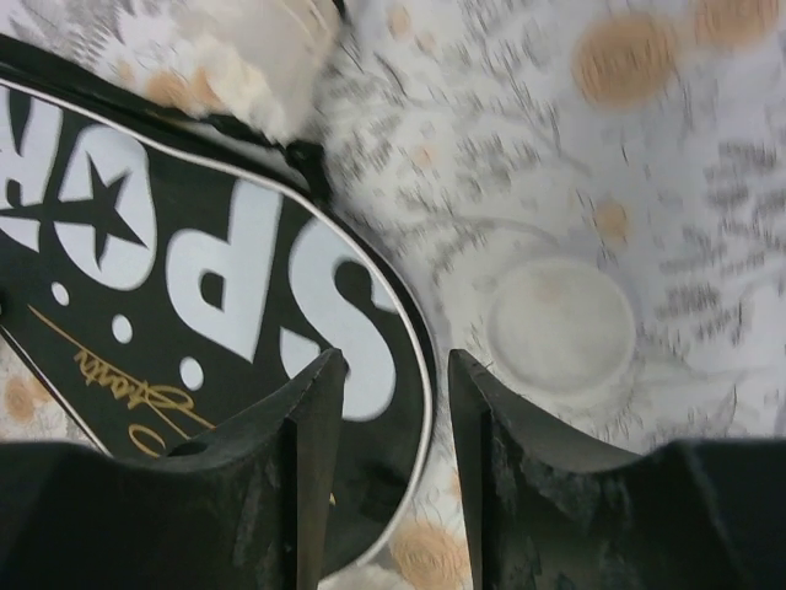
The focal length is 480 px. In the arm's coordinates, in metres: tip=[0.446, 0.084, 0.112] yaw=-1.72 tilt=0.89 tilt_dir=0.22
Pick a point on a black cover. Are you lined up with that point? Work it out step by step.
Black cover: at (186, 283)
Going straight down, the gripper lands at: (474, 328)
Gap right in the image: about -0.174 m
Gap up in the image: about 0.021 m
Image right, in the arm's axes = (cos(yaw), sin(yaw)) = (cos(-1.72), sin(-1.72)) = (-0.149, -0.989)
Image up, in the arm's axes = (-sin(yaw), cos(yaw)) = (0.989, -0.149)
Move = gap right * image right + gap up * image up = -0.174 * (-0.149, -0.989) + 0.021 * (0.989, -0.149) = (0.047, 0.169) m
Goal = tip + move = (0.446, 0.084) + (0.047, 0.169) = (0.493, 0.253) m
Distance to move = sqrt(0.047^2 + 0.169^2) = 0.175 m
Lined up (within 0.02 m)? 0.175 >= 0.02, so no
